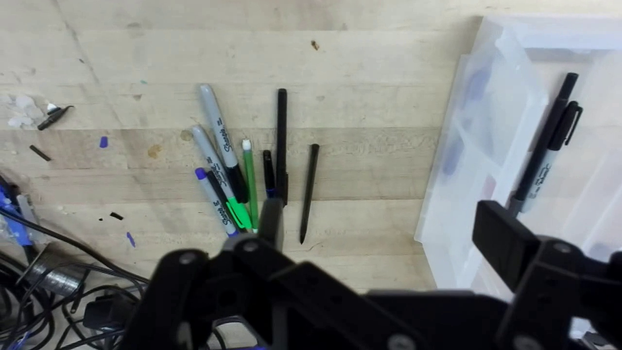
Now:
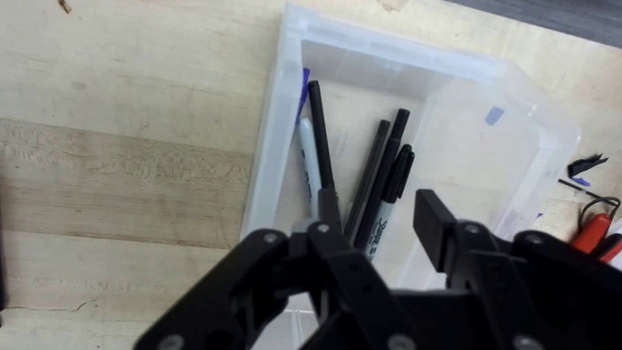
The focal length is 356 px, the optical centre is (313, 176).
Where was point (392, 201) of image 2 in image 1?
[557, 148]
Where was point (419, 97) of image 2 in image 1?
[586, 61]
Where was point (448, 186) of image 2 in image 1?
[608, 128]
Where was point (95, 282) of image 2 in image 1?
[322, 230]
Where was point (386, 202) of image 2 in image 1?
[551, 150]
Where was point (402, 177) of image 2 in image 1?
[569, 127]
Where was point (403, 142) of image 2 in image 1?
[570, 99]
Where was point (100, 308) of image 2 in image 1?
[324, 248]
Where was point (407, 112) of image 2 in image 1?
[575, 75]
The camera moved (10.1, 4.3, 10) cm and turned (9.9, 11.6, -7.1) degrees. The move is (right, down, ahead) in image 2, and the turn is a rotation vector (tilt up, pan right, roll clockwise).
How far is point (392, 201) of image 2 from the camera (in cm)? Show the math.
In image 1: (557, 148)
Lens distortion: small
Without the rotation = (557, 148) rotated by (-9.9, -11.6, 7.1) degrees = (462, 233)
Disparity in x = 462 − 392 = 70 px
Pixels from centre = 462 − 313 = 149 px
Depth = (focal length × move right − pixels from centre × move ahead) ÷ disparity = (356 × 10.1 − 149 × 10) ÷ 70 = (3595.6 − 1490) ÷ 70 = 2105.6 ÷ 70 = 30.1 cm
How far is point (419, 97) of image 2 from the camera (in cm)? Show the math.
In image 1: (586, 61)
Lens distortion: small
Without the rotation = (586, 61) rotated by (-9.9, -11.6, 7.1) degrees = (486, 160)
Disparity in x = 486 − 419 = 67 px
Pixels from centre = 486 − 313 = 173 px
Depth = (focal length × move right − pixels from centre × move ahead) ÷ disparity = (356 × 10.1 − 173 × 10) ÷ 67 = (3595.6 − 1730) ÷ 67 = 1865.6 ÷ 67 = 27.8 cm
